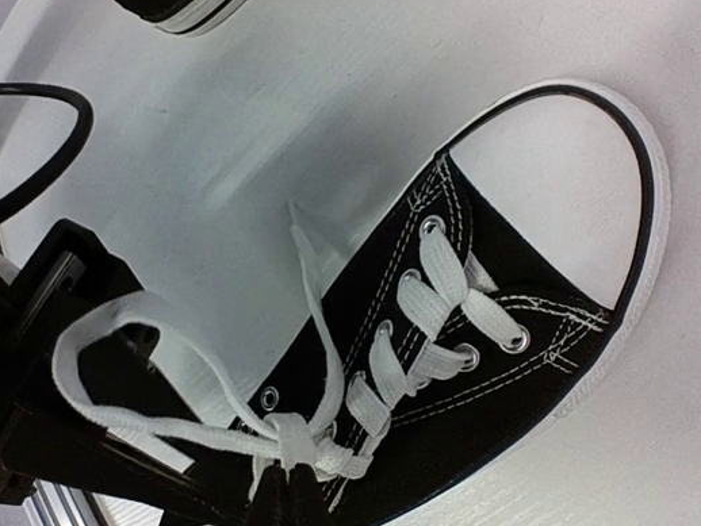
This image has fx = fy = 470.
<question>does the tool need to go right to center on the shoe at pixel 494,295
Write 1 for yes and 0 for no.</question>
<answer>1</answer>
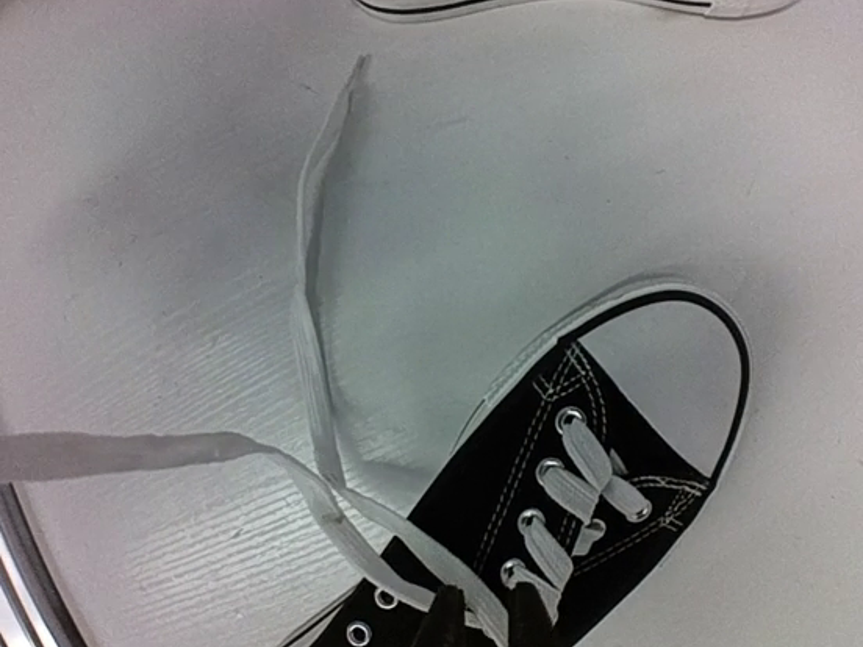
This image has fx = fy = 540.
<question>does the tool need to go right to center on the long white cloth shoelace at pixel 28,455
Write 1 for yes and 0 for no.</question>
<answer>0</answer>
